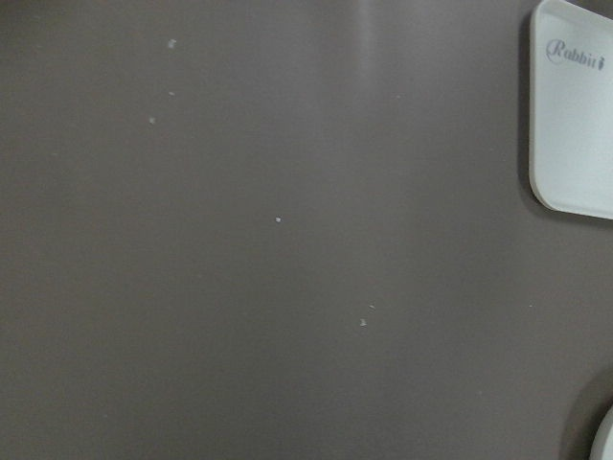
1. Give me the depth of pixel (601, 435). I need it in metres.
0.450 m
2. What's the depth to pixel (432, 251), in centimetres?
39.8 cm
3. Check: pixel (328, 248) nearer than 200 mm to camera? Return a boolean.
False
